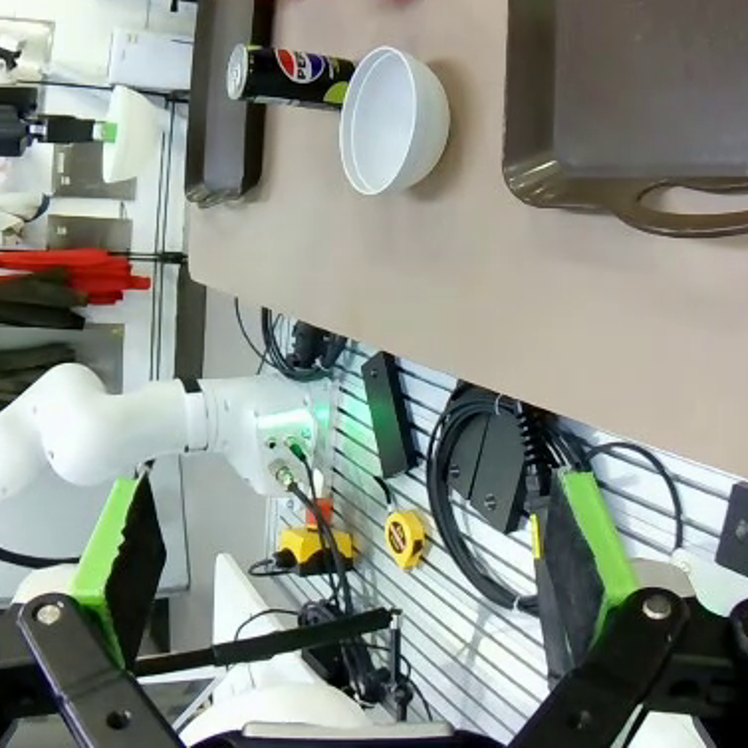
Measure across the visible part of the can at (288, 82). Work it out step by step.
Real size: about 4.9 cm
Endpoints: (286, 105), (292, 51)
Apparent size = sqrt((292 - 286)^2 + (105 - 51)^2) = 54 px
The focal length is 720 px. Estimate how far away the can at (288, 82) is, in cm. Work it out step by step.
Distance = focal length * real size / apparent size = 720 * 4.9 / 54 = 65.3 cm
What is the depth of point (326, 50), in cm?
71.8
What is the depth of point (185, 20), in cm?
396.8
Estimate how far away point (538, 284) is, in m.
0.441
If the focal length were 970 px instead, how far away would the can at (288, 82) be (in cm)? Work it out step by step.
Distance = focal length * real size / apparent size = 970 * 4.9 / 54 = 88.0 cm
